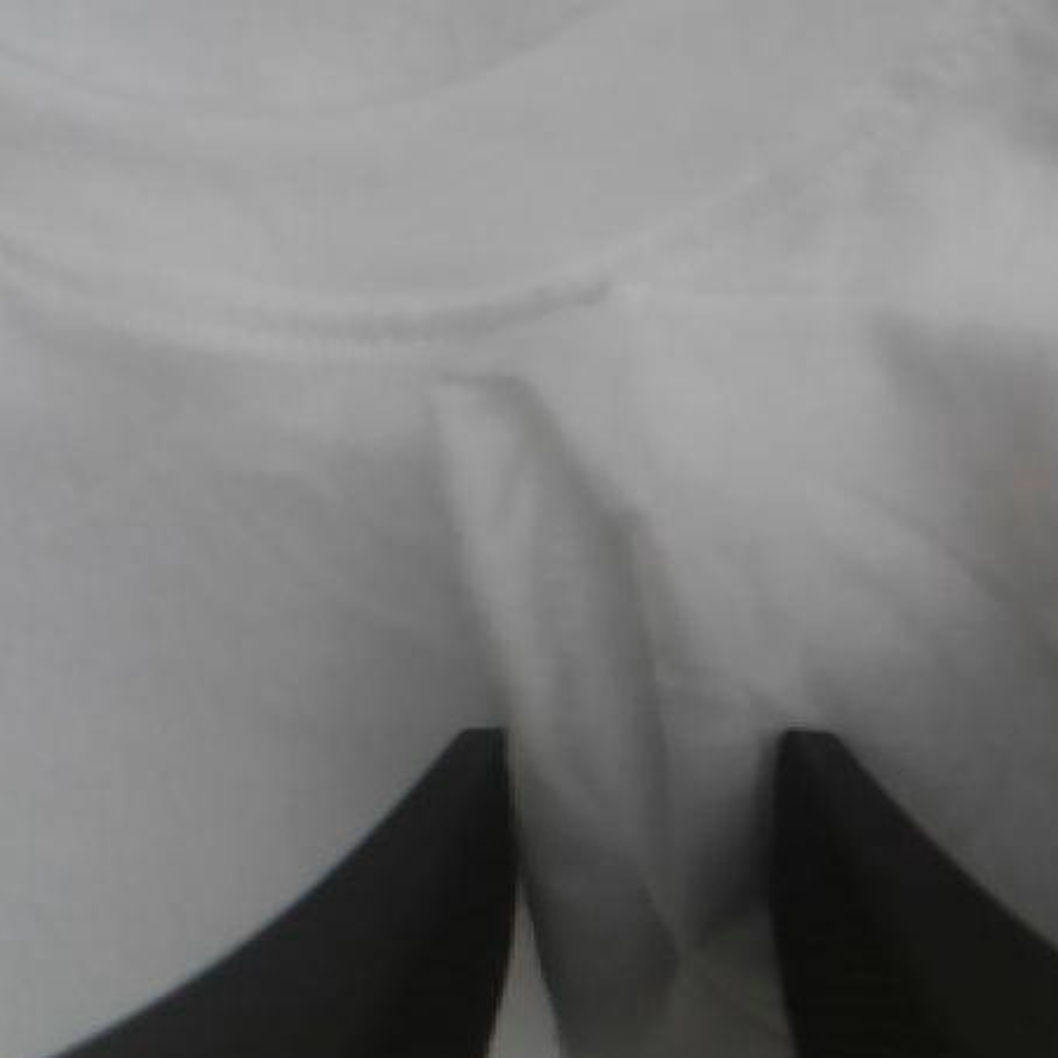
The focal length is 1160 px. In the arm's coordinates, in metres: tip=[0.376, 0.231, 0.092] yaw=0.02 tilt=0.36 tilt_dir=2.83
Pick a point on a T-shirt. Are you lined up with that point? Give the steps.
T-shirt: pixel (240, 588)
Where the gripper would land: (647, 815)
Gap right in the picture: about -0.050 m
Gap up in the picture: about 0.019 m
Picture right, in the arm's axes = (cos(yaw), sin(yaw)) = (cos(0.02), sin(0.02)) = (1.000, 0.020)
Picture up, in the arm's axes = (-sin(yaw), cos(yaw)) = (-0.020, 1.000)
Move = gap right * picture right + gap up * picture up = -0.050 * (1.000, 0.020) + 0.019 * (-0.020, 1.000) = (-0.050, 0.018) m
Goal = tip + move = (0.376, 0.231) + (-0.050, 0.018) = (0.326, 0.249) m
Distance to move = sqrt((-0.050)^2 + 0.018^2) = 0.053 m
Lined up (within 0.02 m)? 0.053 >= 0.02, so no
